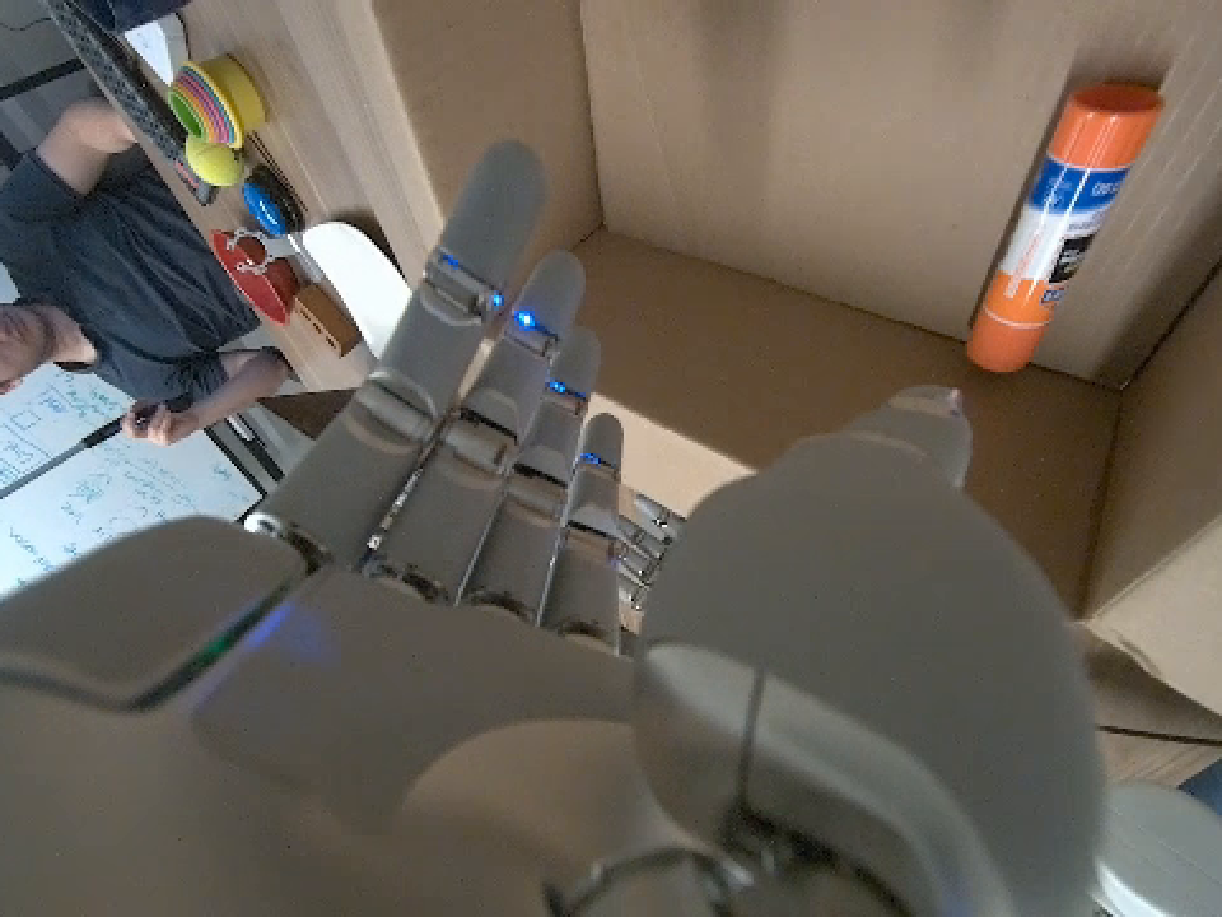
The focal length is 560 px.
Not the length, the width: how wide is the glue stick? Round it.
3 centimeters
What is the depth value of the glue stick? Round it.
22 centimeters
